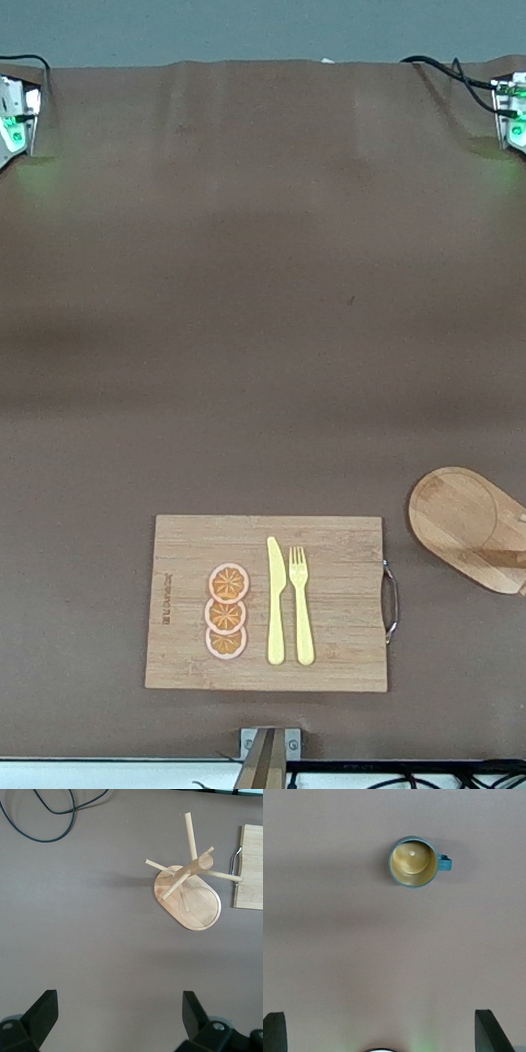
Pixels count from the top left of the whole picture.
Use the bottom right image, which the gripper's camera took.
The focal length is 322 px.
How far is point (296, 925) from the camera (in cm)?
65.3
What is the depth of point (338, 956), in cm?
67.2
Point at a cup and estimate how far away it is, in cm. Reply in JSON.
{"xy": [414, 862], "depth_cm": 61.1}
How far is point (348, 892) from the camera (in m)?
0.633
